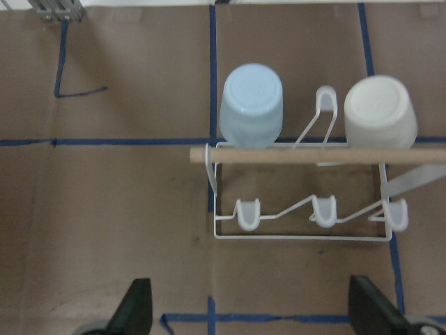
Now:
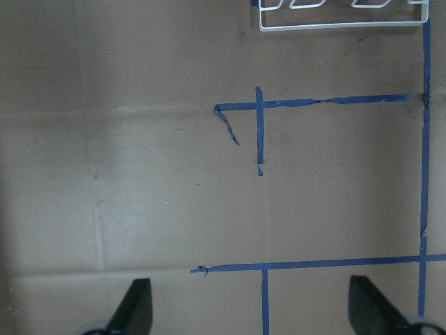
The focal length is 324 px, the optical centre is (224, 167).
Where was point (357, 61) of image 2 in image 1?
[319, 274]
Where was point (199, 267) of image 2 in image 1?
out of view
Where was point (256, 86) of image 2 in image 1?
[209, 296]
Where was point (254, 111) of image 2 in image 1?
[205, 324]
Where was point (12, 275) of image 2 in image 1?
out of view
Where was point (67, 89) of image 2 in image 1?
[10, 285]
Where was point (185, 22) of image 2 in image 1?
[140, 224]
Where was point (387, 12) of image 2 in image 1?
[348, 228]
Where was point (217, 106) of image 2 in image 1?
[164, 316]
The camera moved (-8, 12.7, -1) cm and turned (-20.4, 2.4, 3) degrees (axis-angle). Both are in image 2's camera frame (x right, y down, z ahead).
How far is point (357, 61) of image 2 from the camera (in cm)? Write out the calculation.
In image 1: (319, 274)
Lens distortion: small
With the camera's turn undone = (319, 274) rotated by (20.4, -2.4, -3) degrees = (302, 150)
Shift in y = 150 − 61 = 89 px
Pixels from centre = 150 − 167 = -17 px
Depth = (focal length × move down − pixels from centre × move ahead) / shift = (324 × 12.7 − (-17) × (-1)) / 89 = (4114.8 − 17) / 89 = 4097.8 / 89 = 46.0 cm
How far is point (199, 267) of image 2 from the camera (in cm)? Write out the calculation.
In image 1: out of view, so can't triangulate
Estimated depth ≈ 49.4 cm
